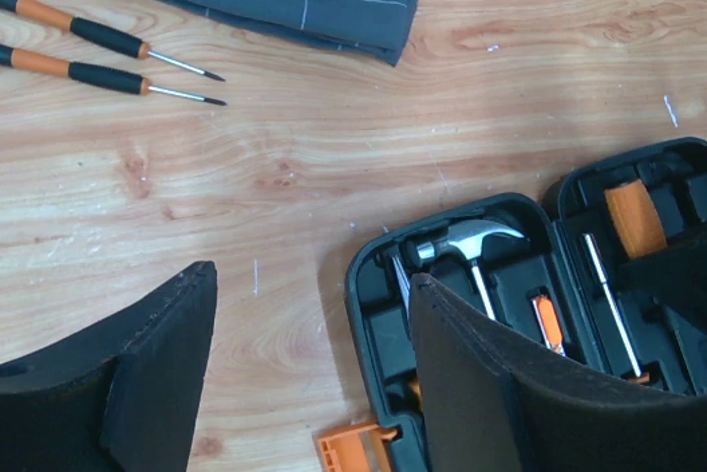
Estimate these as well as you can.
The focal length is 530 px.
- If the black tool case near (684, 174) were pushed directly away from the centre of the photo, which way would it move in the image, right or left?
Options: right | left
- right
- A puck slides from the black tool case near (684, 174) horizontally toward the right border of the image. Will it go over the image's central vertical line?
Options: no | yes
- no
